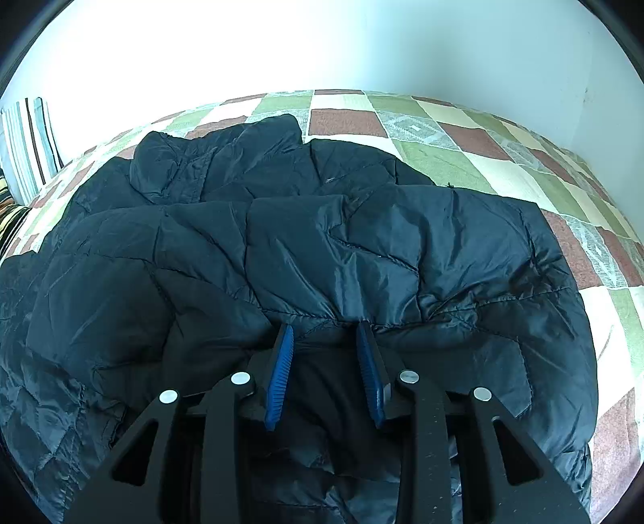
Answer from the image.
- How far from the camera would you say the point at (470, 158) is?
- 250 millimeters
- Quick one: depth of the point at (291, 324)?
- 114 millimeters
- distance camera the jacket @ (322, 249)
- 130 millimeters
- what depth is the bed @ (463, 161) at
- 242 millimeters
- Report the depth value at the point at (493, 118).
- 384 millimeters
- Between the jacket @ (322, 249) and the bed @ (463, 161), how far is it?
- 235 millimeters
